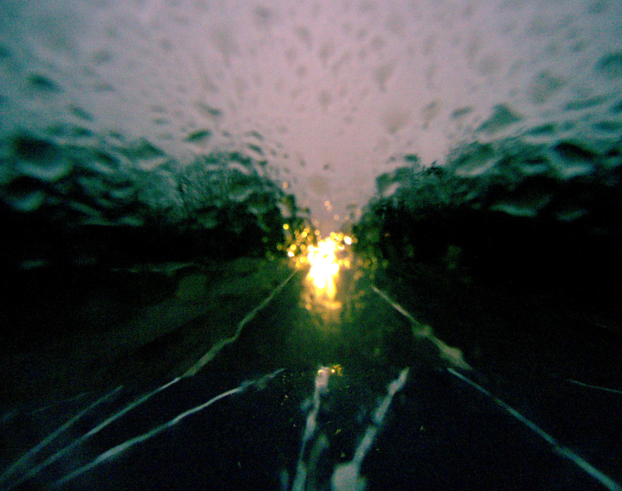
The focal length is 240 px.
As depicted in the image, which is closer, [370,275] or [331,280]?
[331,280]

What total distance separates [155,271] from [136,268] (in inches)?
215

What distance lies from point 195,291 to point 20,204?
1860 inches

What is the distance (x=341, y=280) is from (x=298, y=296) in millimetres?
3516

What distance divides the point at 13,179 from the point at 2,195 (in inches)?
121

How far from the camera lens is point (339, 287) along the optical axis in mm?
9382

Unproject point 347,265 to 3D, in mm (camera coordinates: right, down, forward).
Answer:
(2655, 1462, 17653)

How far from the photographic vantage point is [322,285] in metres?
10.2

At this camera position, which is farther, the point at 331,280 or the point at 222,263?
the point at 222,263

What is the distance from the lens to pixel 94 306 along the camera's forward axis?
822cm

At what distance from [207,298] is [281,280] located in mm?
3712

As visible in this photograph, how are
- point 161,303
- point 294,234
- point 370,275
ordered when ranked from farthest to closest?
point 294,234
point 370,275
point 161,303

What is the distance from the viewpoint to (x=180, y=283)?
1234 cm

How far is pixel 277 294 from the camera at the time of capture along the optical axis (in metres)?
8.58

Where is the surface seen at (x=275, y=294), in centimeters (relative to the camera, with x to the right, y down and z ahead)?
(-120, 168, 853)

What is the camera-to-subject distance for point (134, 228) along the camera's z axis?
1433 inches

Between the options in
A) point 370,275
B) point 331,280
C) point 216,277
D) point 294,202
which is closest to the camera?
point 331,280

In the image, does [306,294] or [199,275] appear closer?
[306,294]

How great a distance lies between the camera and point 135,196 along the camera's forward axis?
4025 centimetres

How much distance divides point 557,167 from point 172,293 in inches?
1330

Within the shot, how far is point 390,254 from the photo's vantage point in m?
40.3

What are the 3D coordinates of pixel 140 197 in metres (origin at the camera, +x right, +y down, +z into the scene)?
(-26.24, -7.46, 39.53)

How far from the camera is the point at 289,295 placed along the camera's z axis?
8244mm
